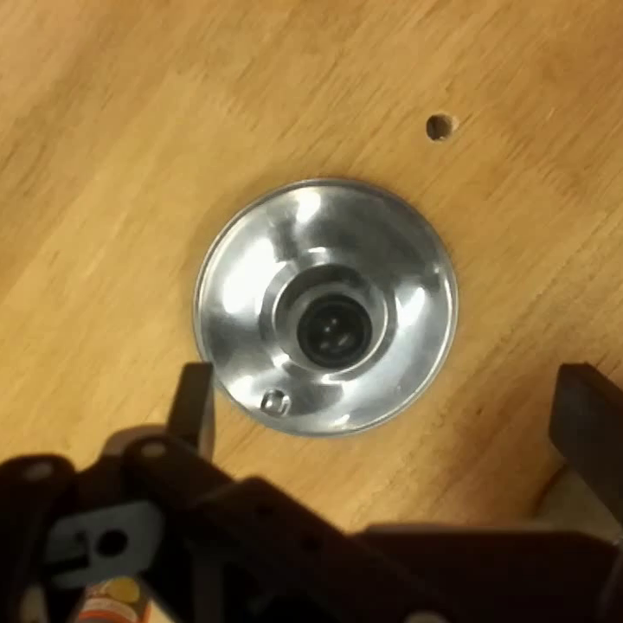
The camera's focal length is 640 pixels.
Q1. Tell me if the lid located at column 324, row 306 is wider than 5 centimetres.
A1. yes

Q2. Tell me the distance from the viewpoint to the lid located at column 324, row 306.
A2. 0.208 metres

